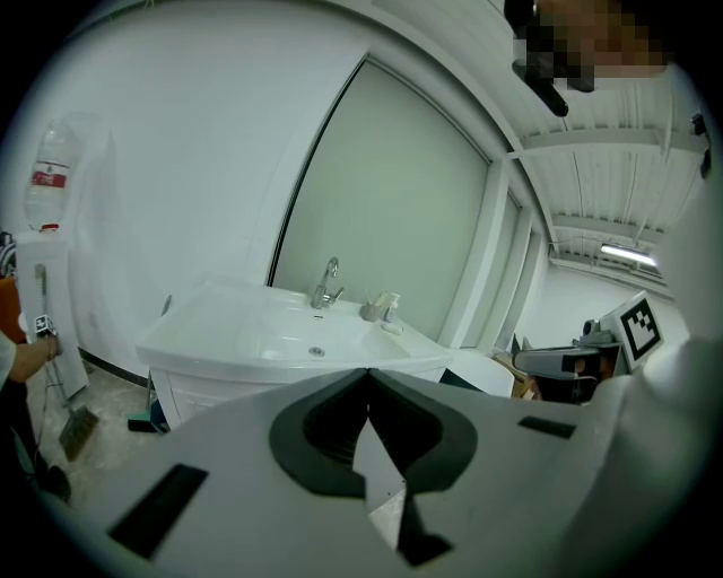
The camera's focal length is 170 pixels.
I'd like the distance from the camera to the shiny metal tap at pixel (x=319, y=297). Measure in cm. 77.9 centimeters
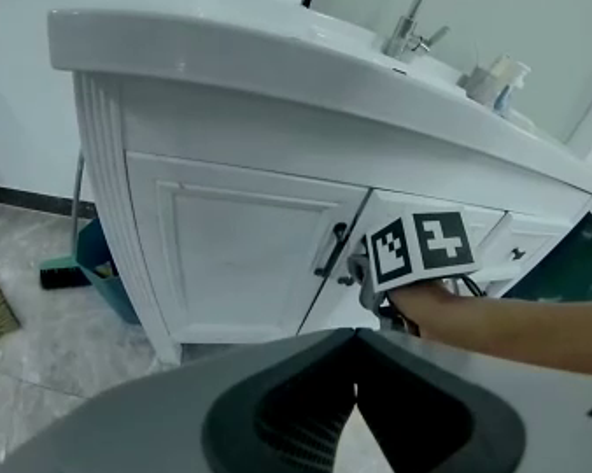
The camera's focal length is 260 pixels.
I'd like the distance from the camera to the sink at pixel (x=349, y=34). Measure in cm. 52.6 centimeters
